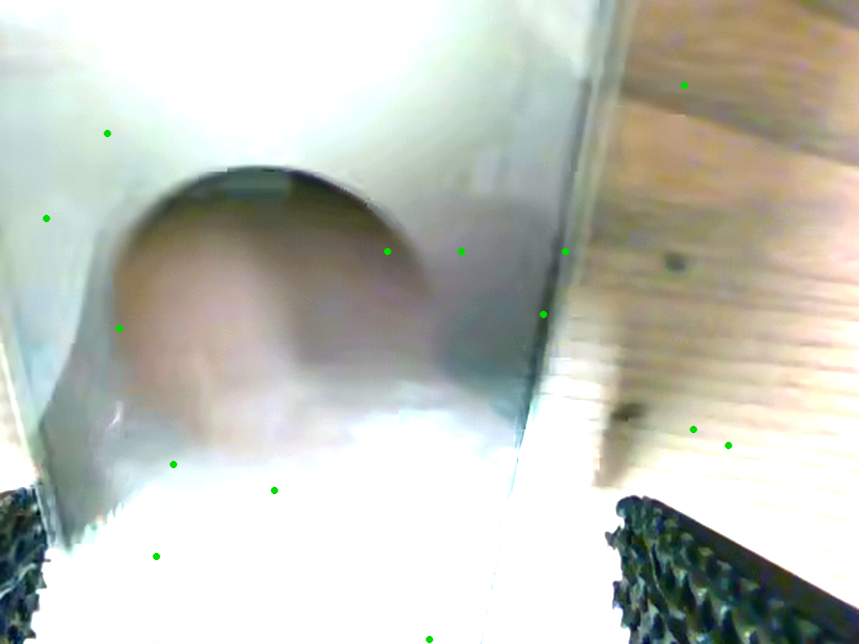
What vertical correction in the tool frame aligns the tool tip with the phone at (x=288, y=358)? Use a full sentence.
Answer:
Seen from the wrist camera, the phone at (x=288, y=358) sits off the gripper axis vertically, at 26 millimetres up.
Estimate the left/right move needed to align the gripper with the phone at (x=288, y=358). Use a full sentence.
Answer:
The horizontal offset in the image from the tool tip to the phone at (x=288, y=358) is 8 millimetres to the left.
